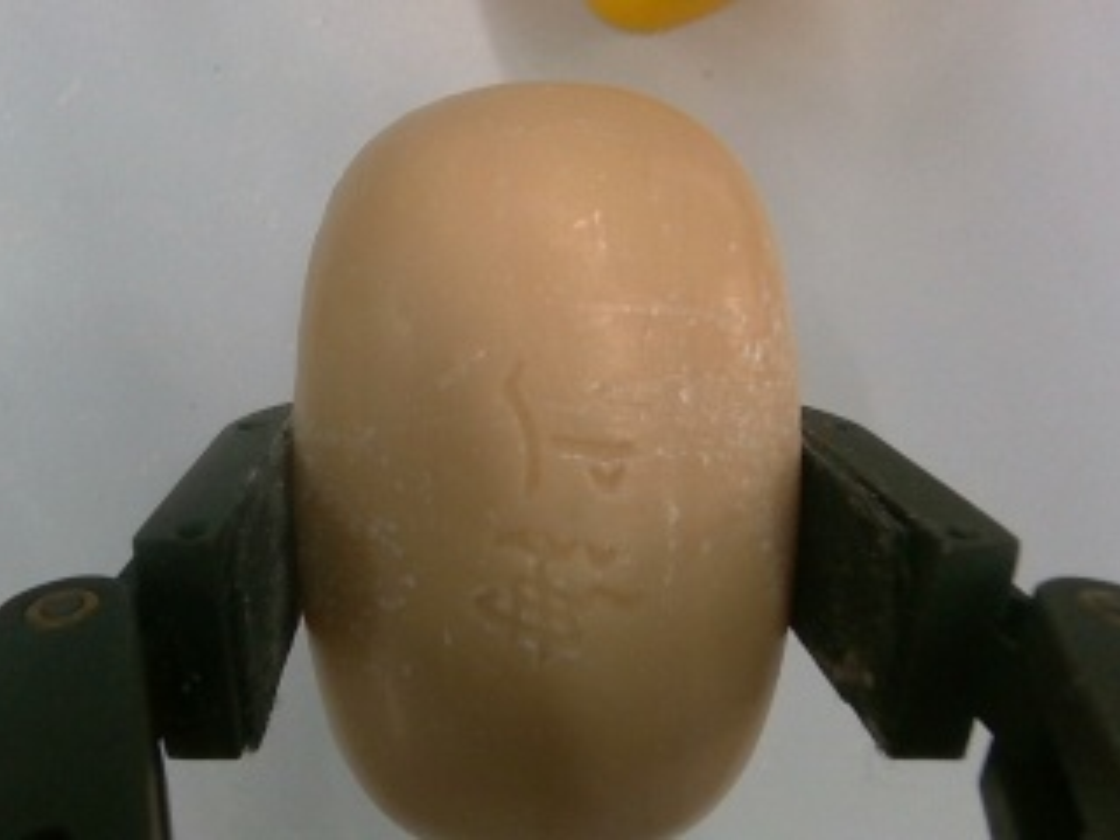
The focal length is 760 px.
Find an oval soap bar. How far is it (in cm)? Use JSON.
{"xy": [544, 421], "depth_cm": 6.6}
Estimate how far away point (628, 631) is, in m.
0.07
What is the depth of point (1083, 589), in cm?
6.5
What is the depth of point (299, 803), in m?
0.15
